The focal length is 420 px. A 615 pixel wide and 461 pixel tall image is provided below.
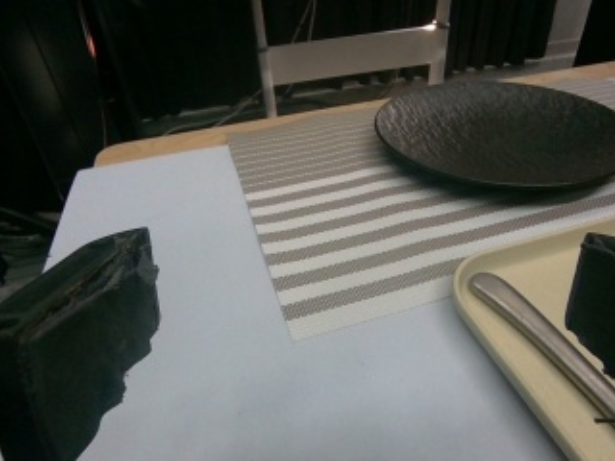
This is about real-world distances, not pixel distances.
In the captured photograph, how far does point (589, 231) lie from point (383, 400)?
0.549ft

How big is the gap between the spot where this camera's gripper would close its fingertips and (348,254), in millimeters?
150

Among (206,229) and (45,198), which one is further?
(45,198)

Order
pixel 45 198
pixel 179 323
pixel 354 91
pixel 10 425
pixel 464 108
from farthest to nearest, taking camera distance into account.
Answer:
1. pixel 354 91
2. pixel 45 198
3. pixel 464 108
4. pixel 179 323
5. pixel 10 425

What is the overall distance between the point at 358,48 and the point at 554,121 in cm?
147.4

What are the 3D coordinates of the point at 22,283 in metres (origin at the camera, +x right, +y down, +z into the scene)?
(-0.794, 0.148, 1.184)

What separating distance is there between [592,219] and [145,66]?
196.5cm

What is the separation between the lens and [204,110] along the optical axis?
6.782 feet

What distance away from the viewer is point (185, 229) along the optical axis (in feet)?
0.97

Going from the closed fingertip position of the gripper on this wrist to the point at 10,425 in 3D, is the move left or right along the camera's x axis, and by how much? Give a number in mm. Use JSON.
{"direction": "left", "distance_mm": 56}

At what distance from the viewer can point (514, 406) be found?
175 mm

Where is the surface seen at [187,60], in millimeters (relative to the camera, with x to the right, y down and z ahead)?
(-541, -768, 1901)

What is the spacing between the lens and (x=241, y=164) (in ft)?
1.21

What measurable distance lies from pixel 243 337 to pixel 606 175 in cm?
25.8

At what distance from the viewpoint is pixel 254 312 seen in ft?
0.75

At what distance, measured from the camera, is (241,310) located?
23.2 centimetres

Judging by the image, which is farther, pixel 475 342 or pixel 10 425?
pixel 475 342

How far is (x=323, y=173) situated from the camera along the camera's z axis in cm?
34.6

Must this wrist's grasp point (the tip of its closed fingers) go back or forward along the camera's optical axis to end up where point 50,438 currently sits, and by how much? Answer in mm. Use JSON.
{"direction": "back", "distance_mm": 52}

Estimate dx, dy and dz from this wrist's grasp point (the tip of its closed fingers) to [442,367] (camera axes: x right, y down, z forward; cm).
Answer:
(5.0, 5.7, 8.0)

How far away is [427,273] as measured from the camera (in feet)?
0.80

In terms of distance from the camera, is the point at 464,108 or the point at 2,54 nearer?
the point at 464,108

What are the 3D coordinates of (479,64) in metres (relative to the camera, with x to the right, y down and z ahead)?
(1.000, -0.966, 2.380)

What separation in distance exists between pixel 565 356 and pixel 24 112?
1.30 metres

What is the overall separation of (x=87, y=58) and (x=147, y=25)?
0.73 meters

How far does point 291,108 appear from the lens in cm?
210.7

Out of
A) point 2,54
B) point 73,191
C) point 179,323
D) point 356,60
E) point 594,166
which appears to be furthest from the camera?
point 356,60
